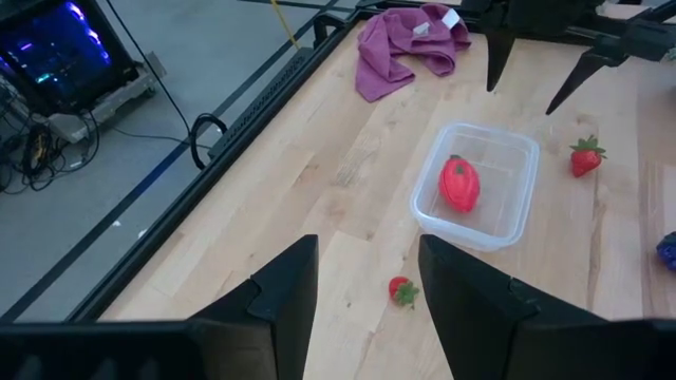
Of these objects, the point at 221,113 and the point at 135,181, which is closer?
the point at 135,181

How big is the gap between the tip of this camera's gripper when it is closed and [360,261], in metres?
0.302

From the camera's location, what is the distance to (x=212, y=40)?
2.579m

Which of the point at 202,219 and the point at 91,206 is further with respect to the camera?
the point at 91,206

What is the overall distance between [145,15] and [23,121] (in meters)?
1.501

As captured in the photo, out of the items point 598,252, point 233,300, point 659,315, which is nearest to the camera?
point 233,300

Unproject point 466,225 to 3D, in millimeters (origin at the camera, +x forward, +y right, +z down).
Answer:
(417, 153, 40)

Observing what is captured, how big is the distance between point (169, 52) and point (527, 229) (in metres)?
2.833

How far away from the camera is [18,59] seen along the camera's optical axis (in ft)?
5.487

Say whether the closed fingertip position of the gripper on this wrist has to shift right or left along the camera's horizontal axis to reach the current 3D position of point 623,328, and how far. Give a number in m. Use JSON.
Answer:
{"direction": "right", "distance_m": 0.022}

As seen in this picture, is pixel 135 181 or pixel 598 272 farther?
pixel 135 181

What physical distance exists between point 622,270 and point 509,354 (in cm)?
41.1

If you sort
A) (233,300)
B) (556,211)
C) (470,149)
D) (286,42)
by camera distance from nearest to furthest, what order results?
(233,300) < (556,211) < (470,149) < (286,42)

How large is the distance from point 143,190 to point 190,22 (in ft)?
5.831

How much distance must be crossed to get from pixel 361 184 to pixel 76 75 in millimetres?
2165

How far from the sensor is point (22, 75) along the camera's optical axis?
5.616 feet

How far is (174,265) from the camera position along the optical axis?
0.430 meters

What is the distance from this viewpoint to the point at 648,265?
36.4 centimetres

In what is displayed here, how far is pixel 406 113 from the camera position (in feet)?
1.833

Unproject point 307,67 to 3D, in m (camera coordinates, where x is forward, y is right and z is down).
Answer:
(0.650, -0.062, -0.240)

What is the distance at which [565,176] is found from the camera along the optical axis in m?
0.447

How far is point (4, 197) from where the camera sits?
6.054 feet

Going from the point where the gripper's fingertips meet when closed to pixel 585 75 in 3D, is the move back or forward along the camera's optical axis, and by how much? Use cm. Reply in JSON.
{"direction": "forward", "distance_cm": 20.0}

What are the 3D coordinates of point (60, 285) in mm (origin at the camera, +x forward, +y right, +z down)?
(1469, -1217, 402)

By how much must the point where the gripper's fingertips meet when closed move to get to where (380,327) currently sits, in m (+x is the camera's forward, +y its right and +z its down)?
(0.246, 0.032, 0.121)

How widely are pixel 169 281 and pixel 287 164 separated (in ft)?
0.734

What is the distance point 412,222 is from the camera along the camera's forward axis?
431mm
